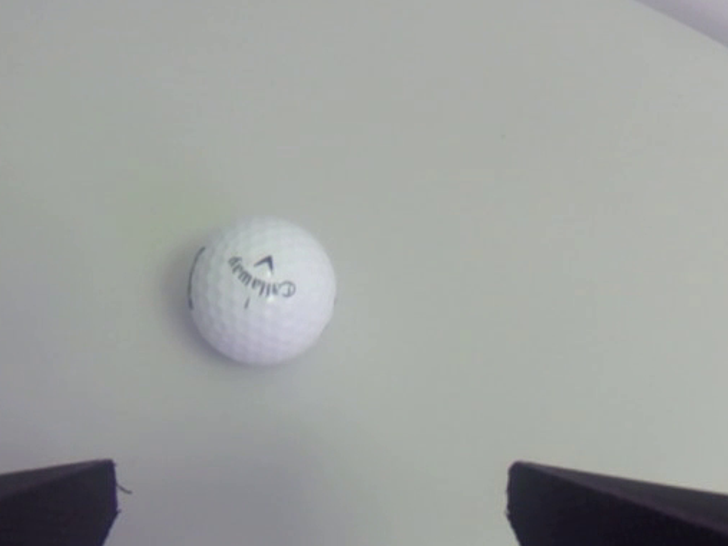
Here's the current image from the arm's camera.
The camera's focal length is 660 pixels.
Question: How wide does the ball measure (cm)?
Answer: 4.1

